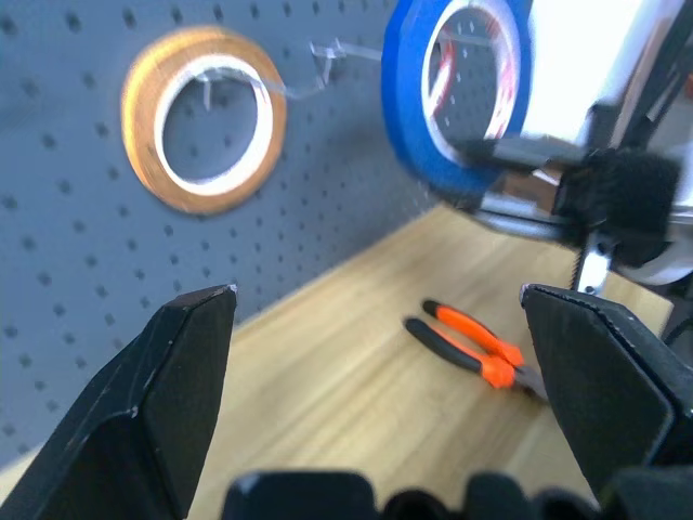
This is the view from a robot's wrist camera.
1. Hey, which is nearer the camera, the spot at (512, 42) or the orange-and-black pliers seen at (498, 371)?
the spot at (512, 42)
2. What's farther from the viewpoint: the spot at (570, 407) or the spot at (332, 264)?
the spot at (332, 264)
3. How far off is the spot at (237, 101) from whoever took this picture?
27 cm
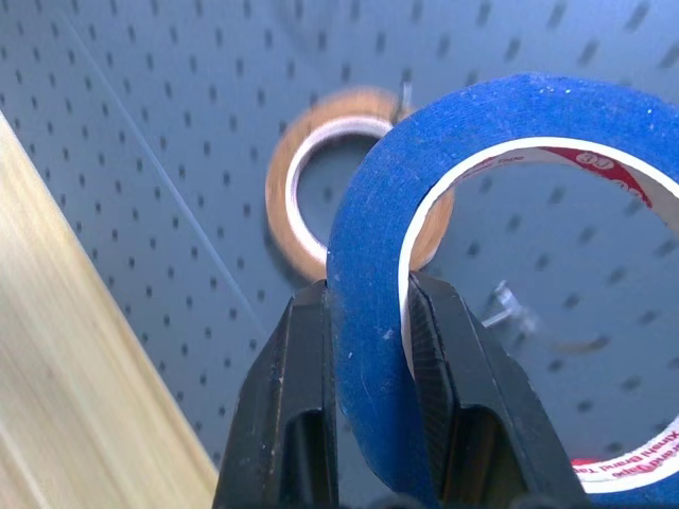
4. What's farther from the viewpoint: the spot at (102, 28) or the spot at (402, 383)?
the spot at (102, 28)
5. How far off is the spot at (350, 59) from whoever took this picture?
20 cm
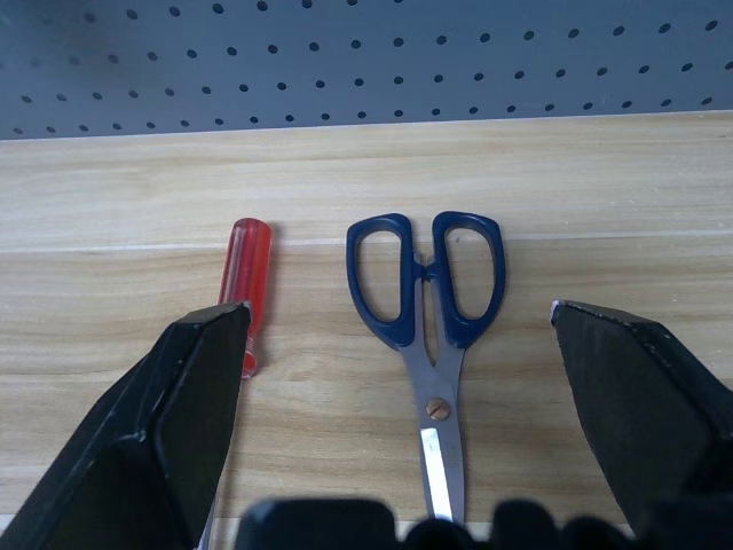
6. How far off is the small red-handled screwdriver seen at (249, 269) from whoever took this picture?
22 cm
